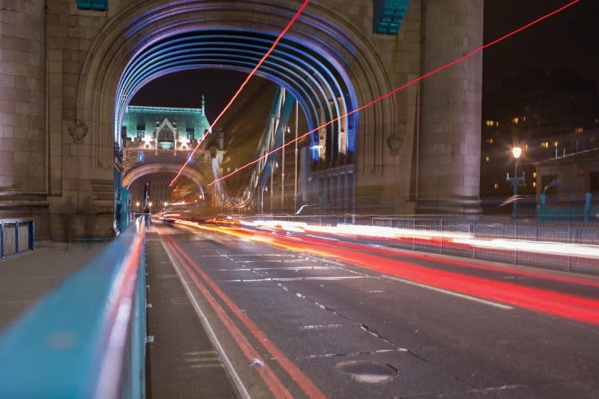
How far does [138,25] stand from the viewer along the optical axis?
2380cm

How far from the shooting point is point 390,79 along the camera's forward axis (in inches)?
1037

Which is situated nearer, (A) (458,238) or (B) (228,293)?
(B) (228,293)

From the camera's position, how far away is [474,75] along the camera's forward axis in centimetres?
2558

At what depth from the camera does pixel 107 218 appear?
75.7 ft

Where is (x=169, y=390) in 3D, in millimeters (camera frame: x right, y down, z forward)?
(-1094, 1613, 4465)

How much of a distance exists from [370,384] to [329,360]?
0.75 m

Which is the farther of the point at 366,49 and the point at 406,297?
the point at 366,49

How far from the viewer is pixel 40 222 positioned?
69.4 ft

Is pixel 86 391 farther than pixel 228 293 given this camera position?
No

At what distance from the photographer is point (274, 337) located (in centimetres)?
614

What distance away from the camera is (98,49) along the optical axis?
900 inches

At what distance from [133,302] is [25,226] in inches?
629

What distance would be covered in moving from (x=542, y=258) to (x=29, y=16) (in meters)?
20.2

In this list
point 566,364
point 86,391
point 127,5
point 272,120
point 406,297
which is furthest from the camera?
point 272,120

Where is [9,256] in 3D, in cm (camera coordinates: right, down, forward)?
(-793, 156, 1450)

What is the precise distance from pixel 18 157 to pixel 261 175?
53.5 metres

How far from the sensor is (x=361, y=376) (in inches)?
188

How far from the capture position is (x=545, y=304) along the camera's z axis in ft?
27.0

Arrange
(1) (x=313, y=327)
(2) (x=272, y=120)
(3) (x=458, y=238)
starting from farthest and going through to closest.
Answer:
(2) (x=272, y=120), (3) (x=458, y=238), (1) (x=313, y=327)

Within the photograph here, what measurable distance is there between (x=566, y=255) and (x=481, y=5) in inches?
682

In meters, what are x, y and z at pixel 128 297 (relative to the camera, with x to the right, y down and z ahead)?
(-0.95, 0.55, 2.96)

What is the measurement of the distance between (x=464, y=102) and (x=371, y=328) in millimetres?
20852
